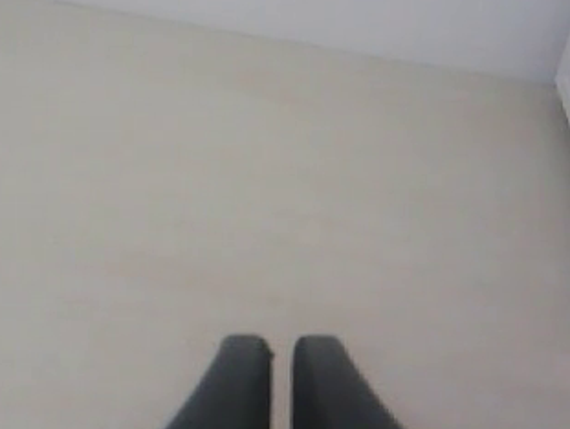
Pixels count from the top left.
What's the depth to the point at <550, 356>?
A. 0.425 m
B. 1.473 m
C. 0.791 m
A
What's the depth to the point at <356, 228>?
A. 0.972 m
B. 0.494 m
B
What's the depth to the point at <407, 230>?
A. 0.498 m
B. 0.297 m
C. 0.178 m
D. 0.835 m
A
What's the depth to the point at <460, 384>?
A. 0.401 m
B. 0.130 m
C. 0.228 m
A
What's the depth to the point at <345, 233>?
A. 0.279 m
B. 0.488 m
B
What's the depth to the point at <191, 241>?
A. 0.745 m
B. 0.292 m
C. 0.466 m
C
